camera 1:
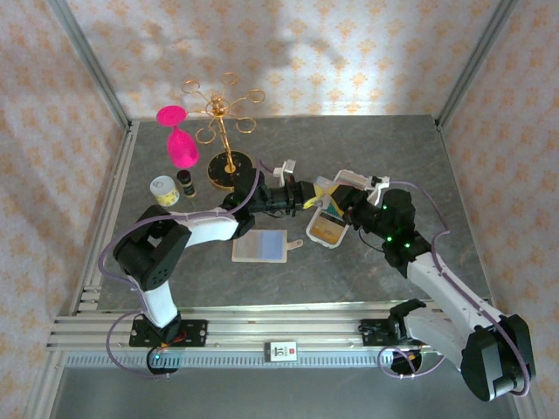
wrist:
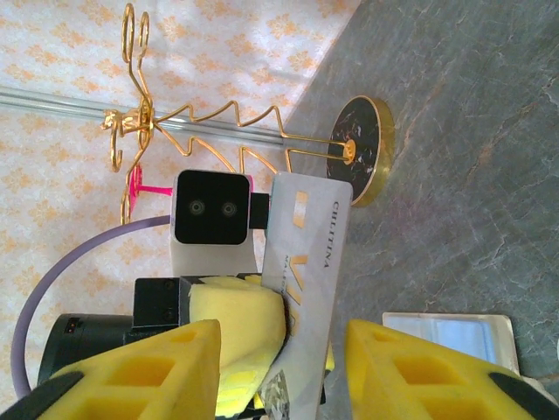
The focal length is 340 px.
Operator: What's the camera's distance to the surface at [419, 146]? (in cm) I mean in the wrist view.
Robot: 37.3cm
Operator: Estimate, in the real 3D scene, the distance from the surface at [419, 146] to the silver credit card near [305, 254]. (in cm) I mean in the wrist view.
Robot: 31.4cm
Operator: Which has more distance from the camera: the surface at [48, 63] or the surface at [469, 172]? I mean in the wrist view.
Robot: The surface at [48, 63]
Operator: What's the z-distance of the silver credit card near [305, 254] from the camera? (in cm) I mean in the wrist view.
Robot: 10.4cm
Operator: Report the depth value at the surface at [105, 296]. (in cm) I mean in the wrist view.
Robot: 72.7cm
